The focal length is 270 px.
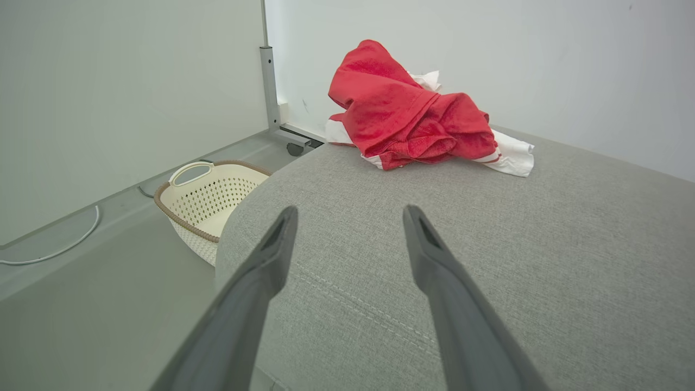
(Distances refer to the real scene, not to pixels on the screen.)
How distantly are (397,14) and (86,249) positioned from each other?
103.3 centimetres

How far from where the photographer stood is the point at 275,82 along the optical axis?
1.066m

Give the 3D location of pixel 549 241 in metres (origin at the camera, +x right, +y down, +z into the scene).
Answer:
(0.189, 0.033, 0.240)

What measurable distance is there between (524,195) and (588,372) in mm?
179

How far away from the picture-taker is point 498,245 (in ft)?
0.788

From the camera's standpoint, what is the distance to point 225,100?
2.830 ft

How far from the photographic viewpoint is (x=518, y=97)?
2.143ft

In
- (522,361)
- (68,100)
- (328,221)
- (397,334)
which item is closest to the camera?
(522,361)

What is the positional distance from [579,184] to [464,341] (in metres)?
0.360

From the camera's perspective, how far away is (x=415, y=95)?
0.309m

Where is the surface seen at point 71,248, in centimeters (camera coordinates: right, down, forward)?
(-70.2, 10.9, 63.9)

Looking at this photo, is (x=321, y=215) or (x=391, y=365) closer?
(x=391, y=365)

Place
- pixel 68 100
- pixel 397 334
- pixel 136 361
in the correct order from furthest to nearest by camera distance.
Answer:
pixel 68 100 > pixel 136 361 > pixel 397 334

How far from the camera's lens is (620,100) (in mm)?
547

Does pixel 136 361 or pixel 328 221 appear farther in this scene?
pixel 136 361

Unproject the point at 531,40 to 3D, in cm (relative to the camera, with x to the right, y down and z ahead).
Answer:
(42.8, -38.7, 59.0)

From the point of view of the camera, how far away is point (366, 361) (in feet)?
0.710

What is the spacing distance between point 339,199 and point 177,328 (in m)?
0.450

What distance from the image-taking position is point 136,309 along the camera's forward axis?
0.526 metres

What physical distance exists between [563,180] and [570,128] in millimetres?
443

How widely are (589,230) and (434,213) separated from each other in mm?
150

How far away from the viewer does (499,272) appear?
0.223m

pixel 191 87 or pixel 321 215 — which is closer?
pixel 321 215
